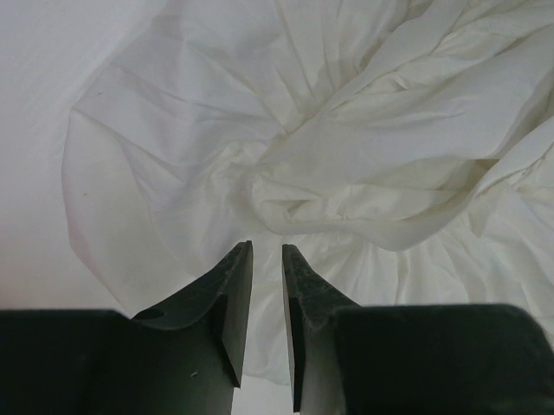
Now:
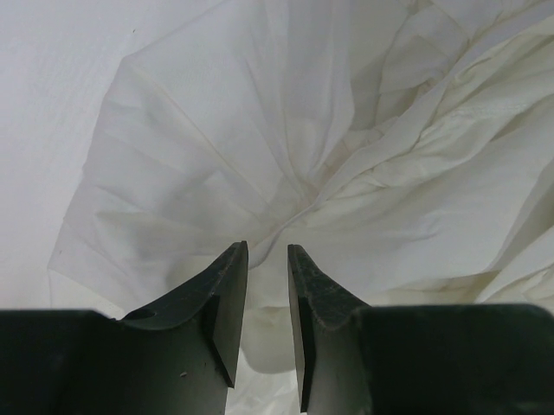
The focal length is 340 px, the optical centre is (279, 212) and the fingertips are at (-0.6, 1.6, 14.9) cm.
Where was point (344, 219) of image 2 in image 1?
[368, 111]
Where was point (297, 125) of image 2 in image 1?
[348, 12]
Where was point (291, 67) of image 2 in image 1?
out of view
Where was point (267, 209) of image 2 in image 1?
[309, 93]
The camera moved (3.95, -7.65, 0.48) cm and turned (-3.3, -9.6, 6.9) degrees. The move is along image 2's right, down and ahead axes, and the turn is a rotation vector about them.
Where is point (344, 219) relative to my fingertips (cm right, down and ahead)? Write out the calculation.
Match in image 1: (368, 111)
Lens distortion: small
Corrected for the turn = (368, 111) rotated by (3.3, 9.6, -6.9) degrees = (419, 68)
Disparity in y = 68 - 219 = -151 px
Pixels from centre = 68 - 212 = -144 px
Depth = (focal length × move down - pixels from centre × move ahead) / disparity = (340 × (-7.65) - (-144) × 0.48) / (-151) = (-2601 - (-69.12)) / (-151) = -2531.88 / (-151) = 16.8 cm
Right of the camera = (x - centre x) × depth / focal length = (344 - 279) × 16.8 / 340 = 3.2 cm
Down from the camera = (y - centre y) × depth / focal length = (219 - 212) × 16.8 / 340 = 0.3 cm
Offset = (right, down, depth) - fingertips = (3.2, 0.3, 16.8) - (-0.6, 1.6, 14.9) = (3.8, -1.3, 1.9) cm
Between the fingers? no
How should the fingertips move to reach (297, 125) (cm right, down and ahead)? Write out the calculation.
Match in image 1: (348, 12)
Lens distortion: small
Corrected for the turn = (348, 12) rotated by (3.3, 9.6, -6.9) degrees = (385, -36)
Disparity in y = -36 - 125 = -161 px
Pixels from centre = -36 - 212 = -248 px
Depth = (focal length × move down - pixels from centre × move ahead) / disparity = (340 × (-7.65) - (-248) × 0.48) / (-161) = (-2601 - (-119.04)) / (-161) = -2481.96 / (-161) = 15.4 cm
Right of the camera = (x - centre x) × depth / focal length = (297 - 279) × 15.4 / 340 = 0.8 cm
Down from the camera = (y - centre y) × depth / focal length = (125 - 212) × 15.4 / 340 = -3.9 cm
Offset = (right, down, depth) - fingertips = (0.8, -3.9, 15.4) - (-0.6, 1.6, 14.9) = (1.4, -5.5, 0.5) cm
Between the fingers? no
